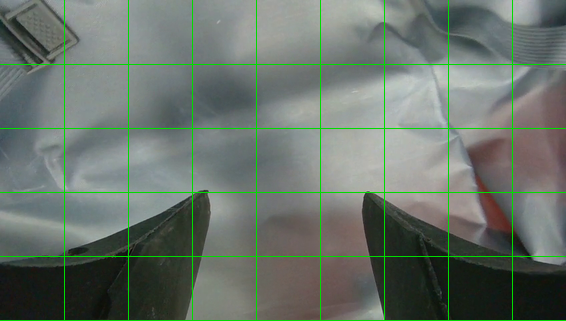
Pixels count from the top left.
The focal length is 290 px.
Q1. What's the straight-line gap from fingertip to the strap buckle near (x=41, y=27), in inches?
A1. 6.4 inches

